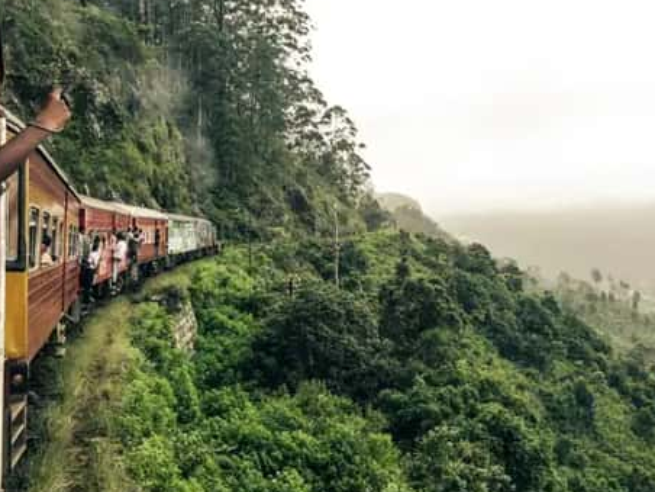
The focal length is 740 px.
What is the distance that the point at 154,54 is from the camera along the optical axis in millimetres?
37819

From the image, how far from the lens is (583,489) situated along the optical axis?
893 inches

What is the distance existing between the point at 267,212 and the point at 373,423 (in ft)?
82.8

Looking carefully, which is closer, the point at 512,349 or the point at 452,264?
the point at 512,349

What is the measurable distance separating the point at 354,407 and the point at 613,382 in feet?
71.6

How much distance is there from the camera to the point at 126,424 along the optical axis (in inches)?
421

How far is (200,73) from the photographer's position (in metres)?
41.4

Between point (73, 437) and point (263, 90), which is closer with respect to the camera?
point (73, 437)

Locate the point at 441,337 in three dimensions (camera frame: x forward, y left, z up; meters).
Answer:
(22.80, -3.54, -2.83)

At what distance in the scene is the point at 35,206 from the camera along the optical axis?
24.4ft

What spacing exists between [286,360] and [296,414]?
8.21 feet

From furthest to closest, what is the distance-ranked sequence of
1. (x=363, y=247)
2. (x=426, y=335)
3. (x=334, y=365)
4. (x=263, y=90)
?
(x=263, y=90)
(x=363, y=247)
(x=426, y=335)
(x=334, y=365)

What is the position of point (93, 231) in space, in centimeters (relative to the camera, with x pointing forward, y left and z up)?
(1324, 411, 26)

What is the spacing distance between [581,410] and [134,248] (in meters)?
20.3

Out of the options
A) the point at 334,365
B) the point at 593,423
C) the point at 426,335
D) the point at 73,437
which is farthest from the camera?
the point at 593,423

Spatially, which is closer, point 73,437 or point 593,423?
point 73,437

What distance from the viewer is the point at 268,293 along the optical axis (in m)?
22.0

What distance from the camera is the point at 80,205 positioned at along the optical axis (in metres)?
11.9

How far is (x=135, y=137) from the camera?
30.8 metres

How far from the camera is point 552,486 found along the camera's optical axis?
19443 millimetres

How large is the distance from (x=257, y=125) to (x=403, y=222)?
1466 inches

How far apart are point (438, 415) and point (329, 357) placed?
3090 mm

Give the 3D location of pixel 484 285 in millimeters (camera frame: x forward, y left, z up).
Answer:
(36039, -7765, -1931)
